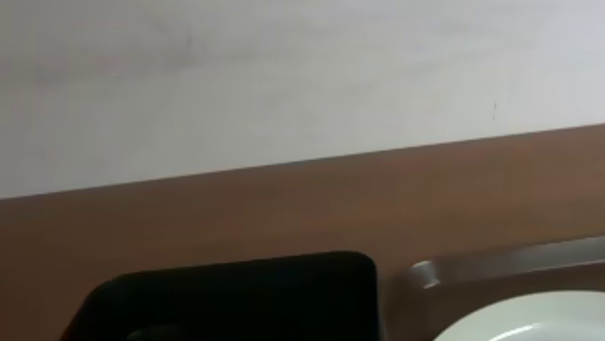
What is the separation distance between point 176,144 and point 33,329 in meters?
0.259

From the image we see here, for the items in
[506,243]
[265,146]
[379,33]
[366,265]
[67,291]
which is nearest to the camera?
[366,265]

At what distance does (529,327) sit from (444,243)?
12.5 centimetres

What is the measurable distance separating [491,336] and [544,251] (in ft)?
0.324

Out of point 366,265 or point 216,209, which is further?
point 216,209

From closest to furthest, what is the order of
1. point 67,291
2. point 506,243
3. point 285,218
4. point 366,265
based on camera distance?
point 366,265 → point 506,243 → point 67,291 → point 285,218

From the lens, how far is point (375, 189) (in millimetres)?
549

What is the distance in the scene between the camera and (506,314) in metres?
0.326

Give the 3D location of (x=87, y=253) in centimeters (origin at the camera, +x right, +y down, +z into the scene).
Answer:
(-18.6, 7.4, 53.0)

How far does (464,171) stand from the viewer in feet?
1.804

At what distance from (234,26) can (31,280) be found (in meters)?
0.293

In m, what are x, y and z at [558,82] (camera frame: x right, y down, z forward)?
(0.261, -0.089, 0.587)

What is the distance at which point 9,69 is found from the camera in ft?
2.057

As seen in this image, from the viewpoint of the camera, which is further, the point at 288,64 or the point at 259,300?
the point at 288,64

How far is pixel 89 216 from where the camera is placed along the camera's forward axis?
0.601 m

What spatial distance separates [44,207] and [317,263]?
38.7 cm

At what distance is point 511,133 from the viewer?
0.612m

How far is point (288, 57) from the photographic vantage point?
599mm

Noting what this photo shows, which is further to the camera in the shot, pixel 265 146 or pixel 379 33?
pixel 265 146

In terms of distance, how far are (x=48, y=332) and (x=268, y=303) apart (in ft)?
0.559

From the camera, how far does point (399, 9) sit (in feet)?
1.881

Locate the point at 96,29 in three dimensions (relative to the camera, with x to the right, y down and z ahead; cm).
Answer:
(-19.6, -13.3, 60.4)

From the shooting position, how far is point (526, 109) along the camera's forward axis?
23.64 inches
